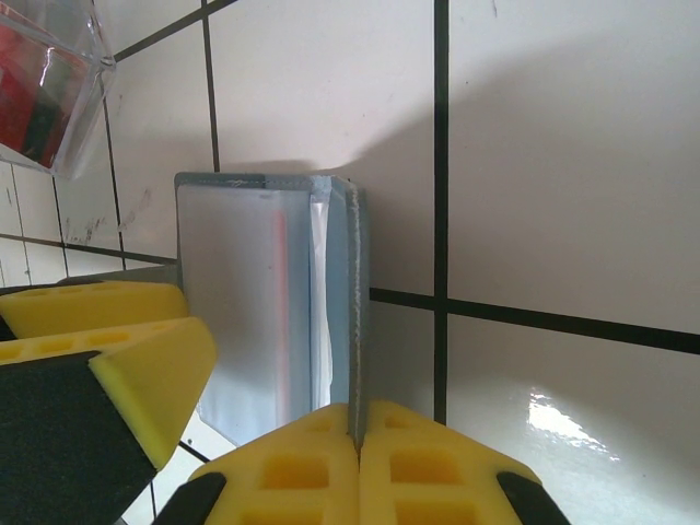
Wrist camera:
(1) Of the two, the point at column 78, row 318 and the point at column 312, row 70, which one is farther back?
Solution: point at column 78, row 318
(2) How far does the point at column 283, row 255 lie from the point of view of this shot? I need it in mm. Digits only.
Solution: 133
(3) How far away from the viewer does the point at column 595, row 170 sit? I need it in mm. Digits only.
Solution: 88
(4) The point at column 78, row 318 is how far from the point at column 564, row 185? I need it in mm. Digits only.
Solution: 164
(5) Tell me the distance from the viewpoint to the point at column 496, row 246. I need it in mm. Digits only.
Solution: 104
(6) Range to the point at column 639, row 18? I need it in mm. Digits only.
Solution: 79
